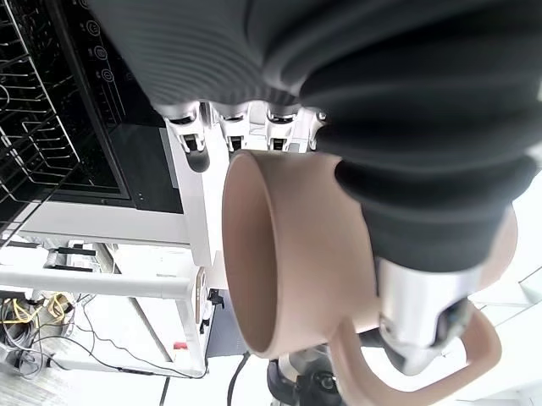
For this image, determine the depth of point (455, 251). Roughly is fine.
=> 68 mm
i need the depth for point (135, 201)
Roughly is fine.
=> 550 mm
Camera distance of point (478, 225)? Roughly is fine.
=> 63 mm
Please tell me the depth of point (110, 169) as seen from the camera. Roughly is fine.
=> 500 mm
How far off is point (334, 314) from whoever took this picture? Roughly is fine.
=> 118 mm
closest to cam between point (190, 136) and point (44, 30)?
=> point (190, 136)
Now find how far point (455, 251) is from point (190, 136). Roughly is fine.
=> 131 mm
